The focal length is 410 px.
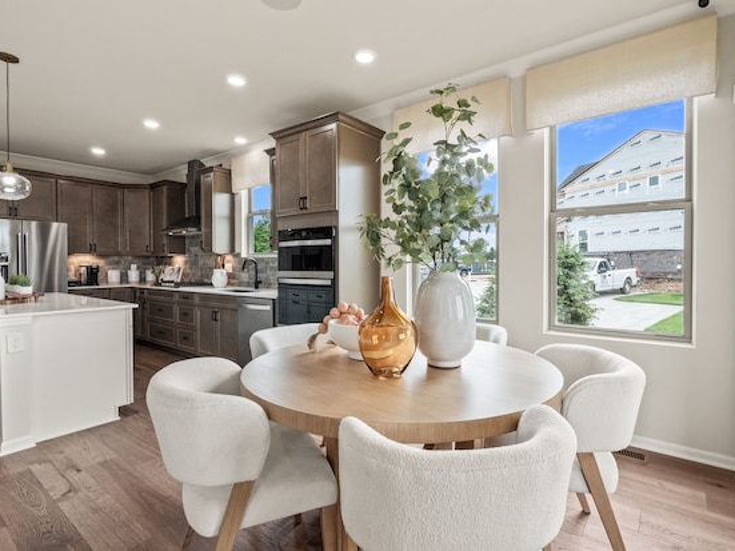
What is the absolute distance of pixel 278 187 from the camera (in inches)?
153

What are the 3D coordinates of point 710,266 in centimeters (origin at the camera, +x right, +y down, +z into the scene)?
(194, -5, 220)

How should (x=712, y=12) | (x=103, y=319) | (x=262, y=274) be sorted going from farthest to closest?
(x=262, y=274) → (x=103, y=319) → (x=712, y=12)

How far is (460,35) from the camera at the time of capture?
8.47 ft

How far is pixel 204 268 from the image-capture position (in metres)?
6.01

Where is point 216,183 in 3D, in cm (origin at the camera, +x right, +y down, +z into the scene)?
(-189, -116, 521)

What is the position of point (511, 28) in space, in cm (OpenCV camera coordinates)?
(90, -154, 250)

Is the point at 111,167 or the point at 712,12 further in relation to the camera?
the point at 111,167

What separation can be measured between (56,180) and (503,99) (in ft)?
19.1

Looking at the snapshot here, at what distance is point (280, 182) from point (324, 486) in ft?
10.1

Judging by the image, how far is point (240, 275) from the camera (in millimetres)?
5386

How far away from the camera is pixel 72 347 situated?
2.94 meters

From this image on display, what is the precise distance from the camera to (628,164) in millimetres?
2588

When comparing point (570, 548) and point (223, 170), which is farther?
point (223, 170)

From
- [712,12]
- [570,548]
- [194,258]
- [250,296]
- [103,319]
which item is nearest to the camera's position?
[570,548]

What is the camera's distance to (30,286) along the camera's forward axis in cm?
355

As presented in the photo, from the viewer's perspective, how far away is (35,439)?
8.94ft

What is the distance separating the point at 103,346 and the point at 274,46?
2.46 m

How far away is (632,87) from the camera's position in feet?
7.79

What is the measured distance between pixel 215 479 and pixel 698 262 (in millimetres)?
2653

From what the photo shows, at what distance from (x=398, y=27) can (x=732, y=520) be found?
309cm

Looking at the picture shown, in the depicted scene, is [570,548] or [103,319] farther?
[103,319]

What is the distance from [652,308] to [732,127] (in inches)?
43.8
